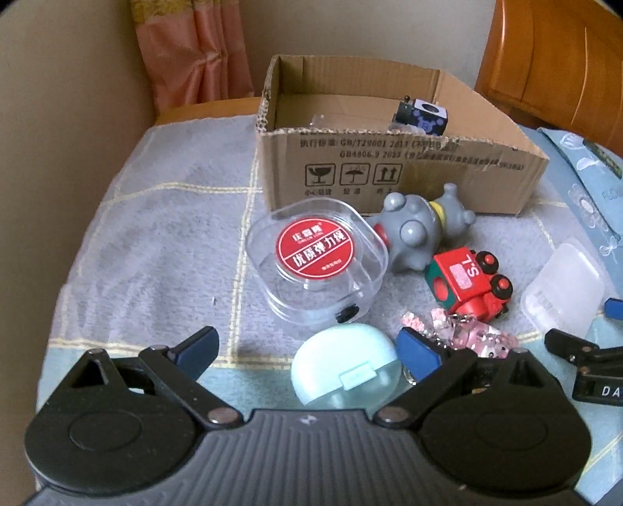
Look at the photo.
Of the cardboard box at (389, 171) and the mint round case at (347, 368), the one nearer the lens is the mint round case.
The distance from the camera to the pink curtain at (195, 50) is 44.1cm.
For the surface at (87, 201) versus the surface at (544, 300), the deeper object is the surface at (87, 201).
